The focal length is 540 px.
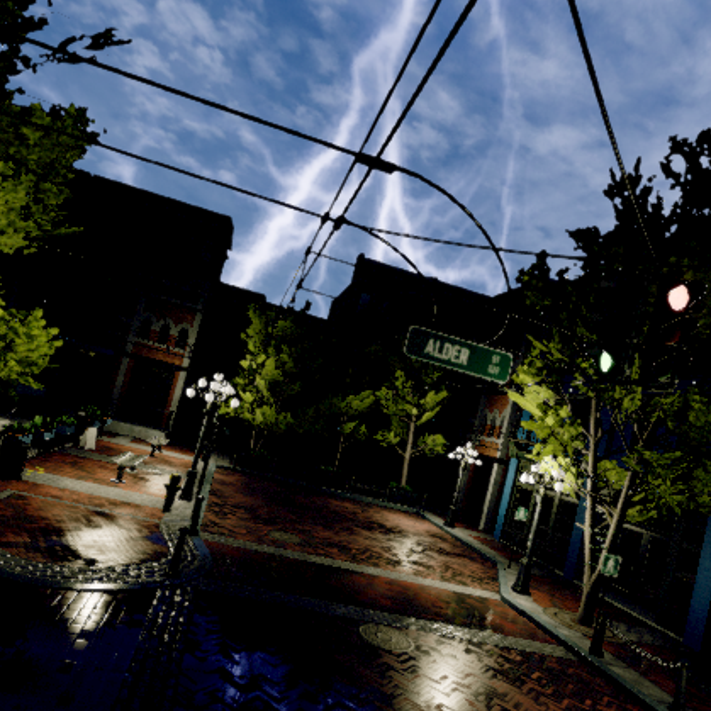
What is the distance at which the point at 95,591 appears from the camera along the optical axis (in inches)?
305

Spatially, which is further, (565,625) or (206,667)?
(565,625)

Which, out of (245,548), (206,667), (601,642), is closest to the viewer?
(206,667)

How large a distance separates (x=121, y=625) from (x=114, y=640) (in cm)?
45

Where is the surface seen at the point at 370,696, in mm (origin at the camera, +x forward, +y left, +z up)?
(6823, -194, -4458)

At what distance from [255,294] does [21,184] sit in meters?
29.2

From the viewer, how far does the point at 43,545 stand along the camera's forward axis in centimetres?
891

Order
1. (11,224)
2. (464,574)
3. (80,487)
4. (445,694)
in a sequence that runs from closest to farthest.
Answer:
(445,694), (11,224), (80,487), (464,574)

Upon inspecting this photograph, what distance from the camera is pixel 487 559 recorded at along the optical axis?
18.3 m

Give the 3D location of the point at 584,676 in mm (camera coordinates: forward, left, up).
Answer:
(9625, -4128, -5826)

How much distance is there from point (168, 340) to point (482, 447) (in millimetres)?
16861

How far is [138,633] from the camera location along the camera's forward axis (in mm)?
6839

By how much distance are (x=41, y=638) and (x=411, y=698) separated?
474 centimetres

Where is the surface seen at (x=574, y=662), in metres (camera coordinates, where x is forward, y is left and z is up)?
(10.22, -4.18, -5.92)

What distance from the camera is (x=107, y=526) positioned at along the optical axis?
10.7 m

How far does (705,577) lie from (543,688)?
23.7 ft

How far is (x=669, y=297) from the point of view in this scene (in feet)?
14.7

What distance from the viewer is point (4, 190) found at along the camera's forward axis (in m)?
8.25

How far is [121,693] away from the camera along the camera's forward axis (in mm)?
5467

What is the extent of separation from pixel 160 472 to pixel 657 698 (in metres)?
15.0

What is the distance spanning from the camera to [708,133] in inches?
455
